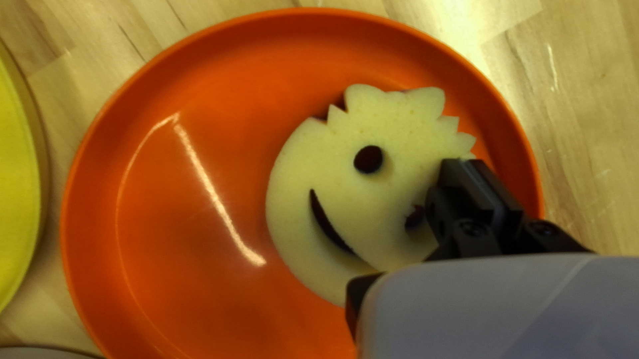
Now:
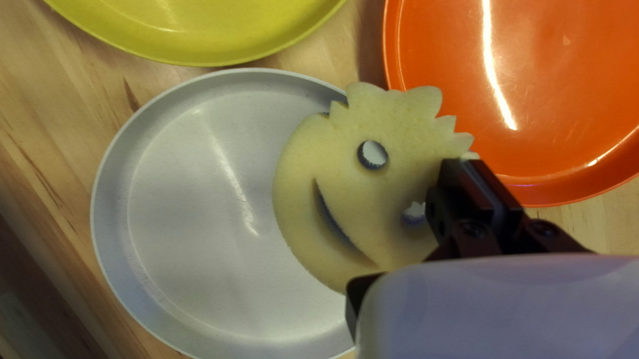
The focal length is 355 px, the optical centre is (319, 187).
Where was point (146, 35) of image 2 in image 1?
out of view
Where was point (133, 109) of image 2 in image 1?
out of view
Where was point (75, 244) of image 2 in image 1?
out of view
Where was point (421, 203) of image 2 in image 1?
moved
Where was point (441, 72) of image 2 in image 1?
[194, 306]
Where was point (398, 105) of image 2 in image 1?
moved
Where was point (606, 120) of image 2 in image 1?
hidden
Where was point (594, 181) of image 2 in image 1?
out of view
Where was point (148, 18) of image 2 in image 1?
out of view
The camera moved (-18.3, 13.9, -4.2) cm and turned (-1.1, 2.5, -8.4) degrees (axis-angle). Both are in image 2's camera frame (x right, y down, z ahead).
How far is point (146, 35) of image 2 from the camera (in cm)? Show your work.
Match in image 1: out of view, so can't triangulate
Depth by eye ≈ 23.4 cm
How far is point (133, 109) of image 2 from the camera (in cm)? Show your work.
Match in image 1: out of view, so can't triangulate
Depth by eye ≈ 25.7 cm
